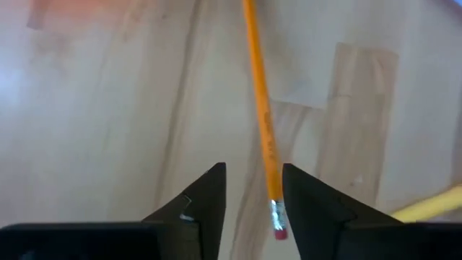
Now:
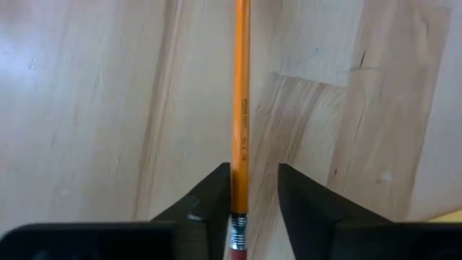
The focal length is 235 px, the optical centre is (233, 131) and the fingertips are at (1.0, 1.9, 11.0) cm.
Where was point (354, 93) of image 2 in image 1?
[331, 114]
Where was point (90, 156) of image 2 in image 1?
[119, 163]
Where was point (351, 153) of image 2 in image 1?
[331, 162]
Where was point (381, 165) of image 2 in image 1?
[354, 171]
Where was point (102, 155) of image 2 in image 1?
[129, 162]
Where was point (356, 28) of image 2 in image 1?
[331, 65]
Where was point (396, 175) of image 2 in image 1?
[365, 180]
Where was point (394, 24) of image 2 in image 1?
[358, 64]
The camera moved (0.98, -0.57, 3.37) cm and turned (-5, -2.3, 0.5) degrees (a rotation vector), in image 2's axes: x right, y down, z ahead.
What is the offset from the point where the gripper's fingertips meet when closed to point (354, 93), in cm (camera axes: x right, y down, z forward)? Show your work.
In image 1: (331, 114)
Lens distortion: small
With the camera's turn undone = (331, 114) rotated by (5, 2.3, -0.5) degrees = (343, 92)
Shift in x = 343 - 354 = -11 px
Pixels from centre = 343 - 233 = 110 px
Depth = (focal length * move right - pixels from centre * move ahead) / shift = (235 * 0.98 - 110 * 3.37) / (-11) = (230.3 - 370.7) / (-11) = -140.4 / (-11) = 12.8 cm
Right of the camera = (x - centre x) * depth / focal length = (354 - 233) * 12.8 / 235 = 6.6 cm
Down from the camera = (y - centre y) * depth / focal length = (93 - 131) * 12.8 / 235 = -2.1 cm
From the fingertips = (right, down, depth) - fingertips = (6.6, -2.1, 12.8) - (1.0, 1.9, 11.0) = (5.6, -4.0, 1.8) cm
Would closing now pinch that exact spot? no
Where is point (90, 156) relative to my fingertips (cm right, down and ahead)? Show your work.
In image 1: (119, 163)
Lens distortion: small
With the camera's turn undone = (119, 163) rotated by (5, 2.3, -0.5) degrees = (131, 143)
Shift in x = 131 - 90 = 41 px
Pixels from centre = 131 - 233 = -102 px
Depth = (focal length * move right - pixels from centre * move ahead) / shift = (235 * 0.98 - (-102) * 3.37) / 41 = (230.3 - (-343.74)) / 41 = 574.04 / 41 = 14.0 cm
Right of the camera = (x - centre x) * depth / focal length = (90 - 233) * 14.0 / 235 = -8.5 cm
Down from the camera = (y - centre y) * depth / focal length = (156 - 131) * 14.0 / 235 = 1.5 cm
From the fingertips = (right, down, depth) - fingertips = (-8.5, 1.5, 14.0) - (1.0, 1.9, 11.0) = (-9.5, -0.4, 3.0) cm
Would closing now pinch that exact spot? no
